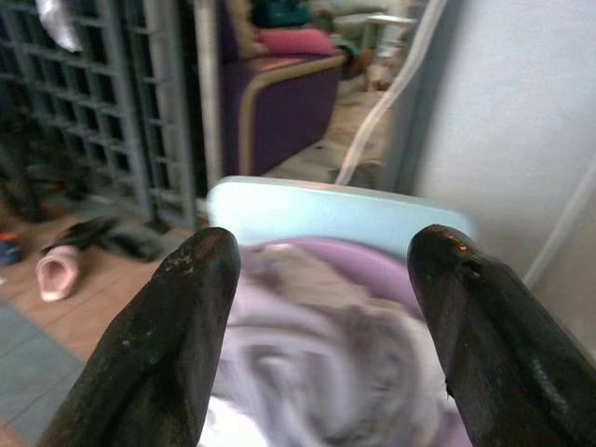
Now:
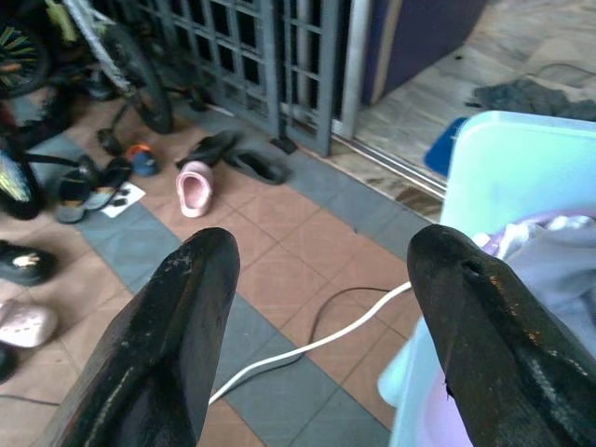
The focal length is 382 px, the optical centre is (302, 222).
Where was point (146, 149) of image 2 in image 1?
[9, 238]
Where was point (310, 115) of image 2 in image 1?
[179, 198]
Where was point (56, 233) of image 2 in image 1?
out of view
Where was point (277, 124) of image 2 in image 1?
[149, 208]
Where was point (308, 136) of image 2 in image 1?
[179, 217]
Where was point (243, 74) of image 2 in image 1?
[115, 165]
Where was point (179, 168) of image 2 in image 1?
[44, 254]
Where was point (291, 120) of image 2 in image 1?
[162, 203]
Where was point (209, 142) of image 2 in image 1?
[81, 228]
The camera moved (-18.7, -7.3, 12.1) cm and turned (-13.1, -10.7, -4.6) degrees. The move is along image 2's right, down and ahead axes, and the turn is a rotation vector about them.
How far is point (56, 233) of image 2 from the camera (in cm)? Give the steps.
Match in image 1: out of view, so can't triangulate
Estimated depth ~ 104.7 cm
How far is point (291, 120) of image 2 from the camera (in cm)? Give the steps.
Match in image 1: (162, 203)
Lens distortion: small
Without the rotation = (162, 203) rotated by (13.1, 10.7, 4.6) degrees = (240, 107)
Parallax in x = 240 - 291 = -51 px
Pixels from centre = 240 - 302 = -62 px
Depth = (focal length * move right - pixels from centre * move ahead) / parallax = (382 * (-18.7) - (-62) * 12.1) / (-51) = (-7143.4 - (-750.2)) / (-51) = -6393.2 / (-51) = 125.4 cm
